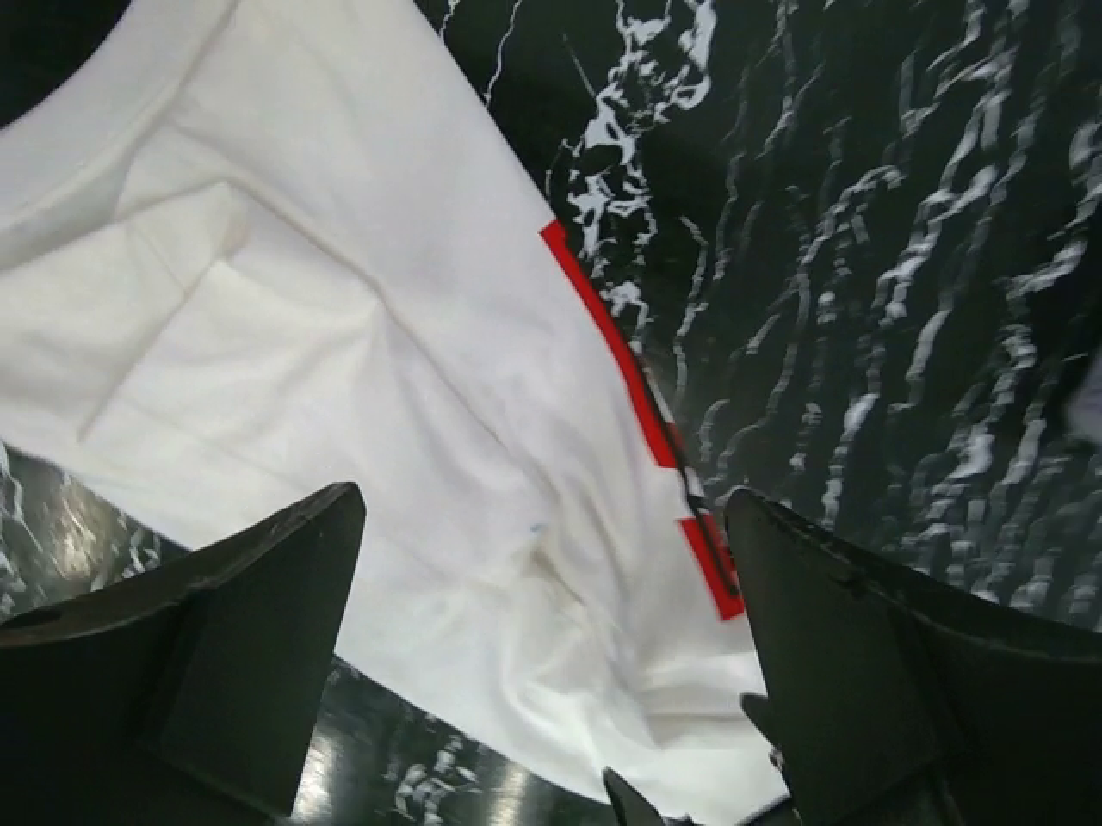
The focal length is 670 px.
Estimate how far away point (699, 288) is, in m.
0.374
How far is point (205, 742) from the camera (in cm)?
8.5
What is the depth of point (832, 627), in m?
0.098
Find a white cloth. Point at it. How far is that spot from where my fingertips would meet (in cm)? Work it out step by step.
Where the fingertips would meet: pixel (545, 506), depth ≈ 14.9 cm
White cloth: pixel (284, 283), depth ≈ 30.1 cm
Ahead = object depth - fingertip depth = 30.1 - 14.9 = 15.2 cm
Right of the fingertips ≈ -11.9 cm
Down from the fingertips ≈ -8.1 cm
Distance = √(ahead² + right² + down²) = √(15.2² + (-11.9)² + (-8.1)²) = 20.9 cm
